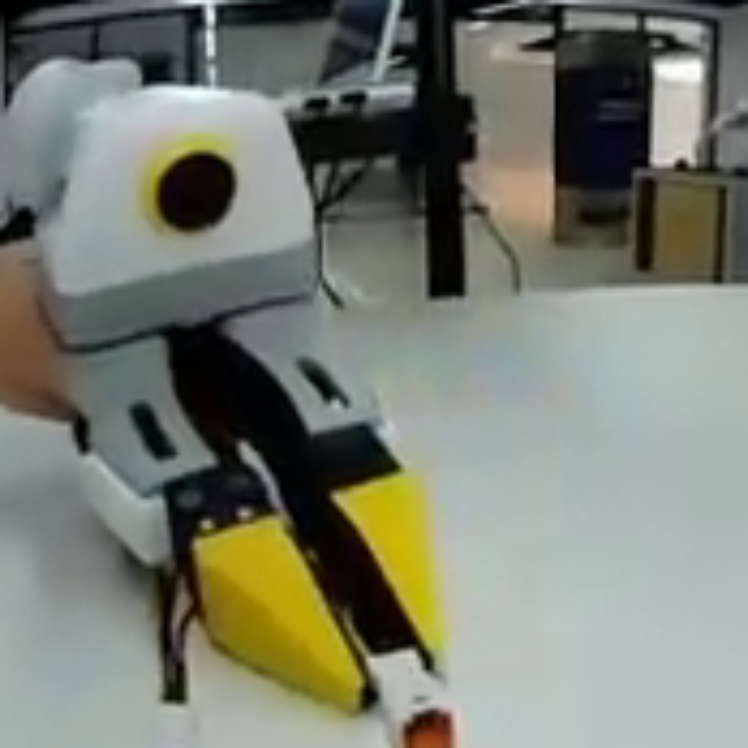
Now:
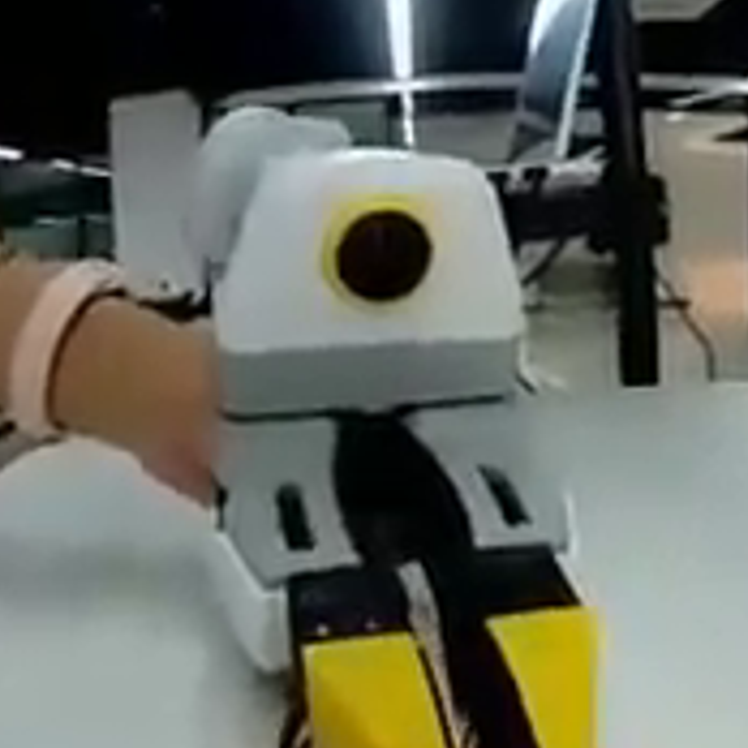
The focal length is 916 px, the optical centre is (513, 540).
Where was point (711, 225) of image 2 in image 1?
[513, 134]
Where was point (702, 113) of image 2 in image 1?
[508, 22]
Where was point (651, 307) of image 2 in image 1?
[457, 220]
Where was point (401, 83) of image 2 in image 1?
out of view
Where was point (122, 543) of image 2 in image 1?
out of view
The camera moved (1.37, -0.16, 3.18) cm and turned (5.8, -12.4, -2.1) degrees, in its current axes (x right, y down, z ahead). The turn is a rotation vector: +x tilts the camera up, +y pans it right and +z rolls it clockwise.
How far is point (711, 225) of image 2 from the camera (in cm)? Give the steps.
In image 1: (513, 134)
Lens distortion: too large to triangulate
Estimated depth ≈ 553.3 cm
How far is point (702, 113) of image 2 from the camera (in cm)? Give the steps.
In image 1: (508, 22)
Lens distortion: too large to triangulate
Estimated depth ≈ 542.1 cm
